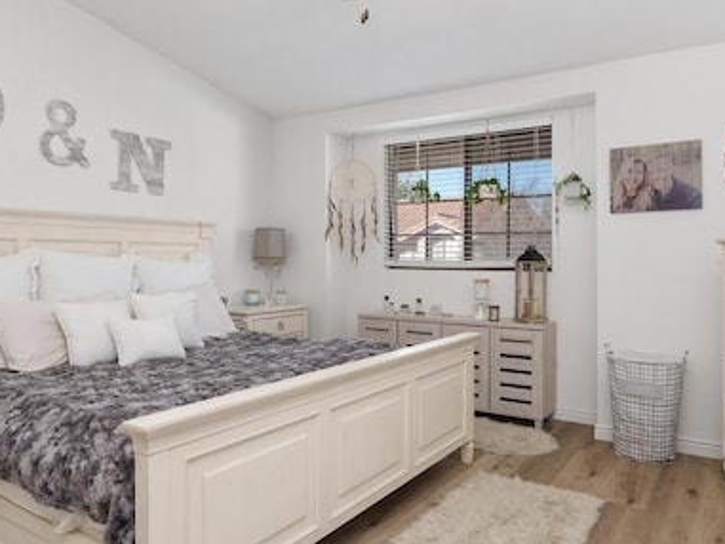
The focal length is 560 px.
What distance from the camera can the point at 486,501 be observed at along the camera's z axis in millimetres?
2612

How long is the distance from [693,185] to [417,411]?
211 cm

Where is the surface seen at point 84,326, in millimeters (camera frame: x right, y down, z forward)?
(-1281, 250, 2699)

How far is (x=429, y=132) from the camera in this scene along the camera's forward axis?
4606 mm

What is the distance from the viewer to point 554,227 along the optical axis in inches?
157

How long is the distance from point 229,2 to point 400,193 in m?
2.01

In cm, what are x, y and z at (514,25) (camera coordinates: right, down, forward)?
(90, -145, 323)

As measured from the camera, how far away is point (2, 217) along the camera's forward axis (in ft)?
10.8

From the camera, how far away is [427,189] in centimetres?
465

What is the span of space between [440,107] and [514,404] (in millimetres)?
2241

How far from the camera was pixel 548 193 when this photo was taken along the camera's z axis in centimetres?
408

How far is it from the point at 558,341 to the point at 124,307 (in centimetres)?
285

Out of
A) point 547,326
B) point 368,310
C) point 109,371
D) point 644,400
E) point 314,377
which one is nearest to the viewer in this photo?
point 314,377

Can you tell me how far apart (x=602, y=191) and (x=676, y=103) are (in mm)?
655

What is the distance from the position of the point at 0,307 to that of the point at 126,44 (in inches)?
85.0

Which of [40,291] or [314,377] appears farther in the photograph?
[40,291]

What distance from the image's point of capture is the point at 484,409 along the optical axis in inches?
156

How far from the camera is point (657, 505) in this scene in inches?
100

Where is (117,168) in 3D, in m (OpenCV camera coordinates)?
(-1.66, -0.71, 3.93)

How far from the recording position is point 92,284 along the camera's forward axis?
3.27 meters

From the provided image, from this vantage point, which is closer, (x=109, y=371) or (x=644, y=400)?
(x=109, y=371)

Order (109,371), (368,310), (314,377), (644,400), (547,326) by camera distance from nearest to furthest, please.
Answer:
(314,377) < (109,371) < (644,400) < (547,326) < (368,310)

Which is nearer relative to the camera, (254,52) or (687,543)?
(687,543)
